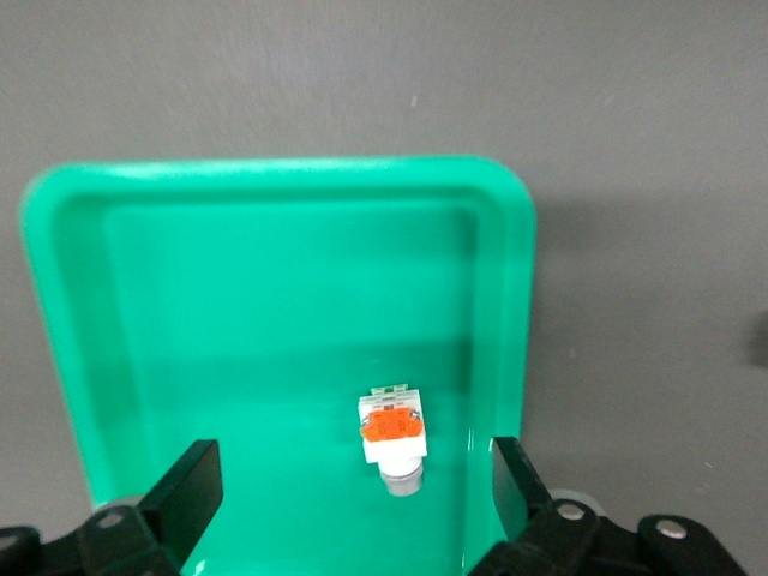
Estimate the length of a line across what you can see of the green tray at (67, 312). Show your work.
Physical size ≈ 26.3 cm
Edges: (55, 366), (525, 366)
Apparent size = 525 - 55 = 470 px
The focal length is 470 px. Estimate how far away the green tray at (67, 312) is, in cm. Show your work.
Distance = focal length × physical size / apparent size = 470 × 26.3 / 470 = 26.3 cm
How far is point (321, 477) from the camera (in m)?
0.315
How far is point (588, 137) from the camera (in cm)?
24.8
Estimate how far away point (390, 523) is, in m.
0.327
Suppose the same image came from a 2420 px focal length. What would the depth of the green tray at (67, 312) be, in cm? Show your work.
Distance = focal length × physical size / apparent size = 2420 × 26.3 / 470 = 135.4 cm
